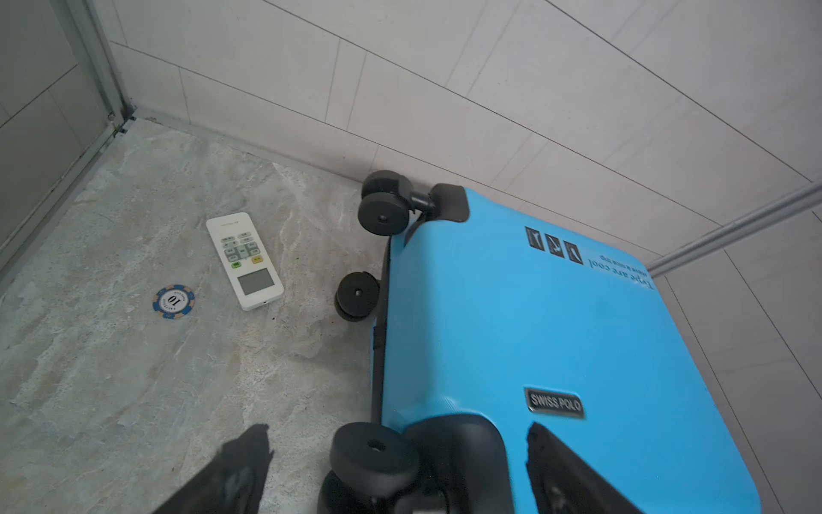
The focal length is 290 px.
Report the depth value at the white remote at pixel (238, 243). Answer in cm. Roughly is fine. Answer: 39 centimetres
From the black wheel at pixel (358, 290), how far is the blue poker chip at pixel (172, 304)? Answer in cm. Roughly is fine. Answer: 22 centimetres
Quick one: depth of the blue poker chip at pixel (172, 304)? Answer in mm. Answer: 338 millimetres
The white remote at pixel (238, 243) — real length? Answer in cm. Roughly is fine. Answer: 13 centimetres
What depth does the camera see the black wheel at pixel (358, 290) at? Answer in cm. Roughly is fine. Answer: 40 centimetres
